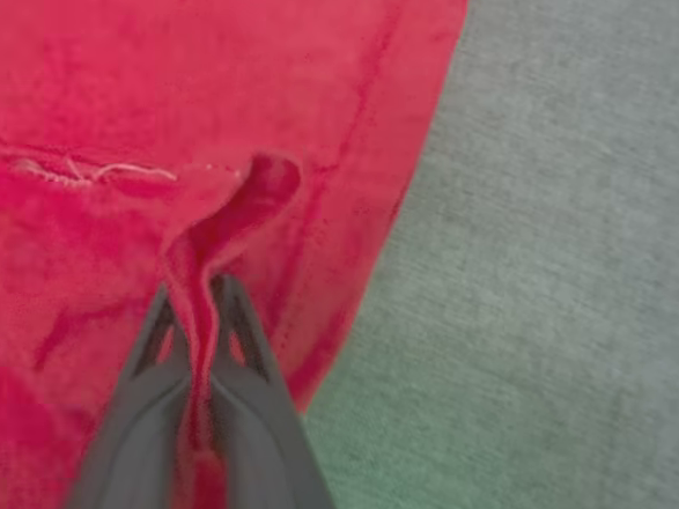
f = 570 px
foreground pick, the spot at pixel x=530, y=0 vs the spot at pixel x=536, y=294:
spot at pixel x=536, y=294
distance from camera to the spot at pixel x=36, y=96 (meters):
0.126
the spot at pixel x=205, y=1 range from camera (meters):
0.141
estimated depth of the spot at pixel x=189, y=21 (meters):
0.139
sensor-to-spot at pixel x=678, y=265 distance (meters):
0.166
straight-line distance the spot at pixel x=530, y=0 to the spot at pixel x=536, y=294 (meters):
0.088
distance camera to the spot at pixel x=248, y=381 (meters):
0.079
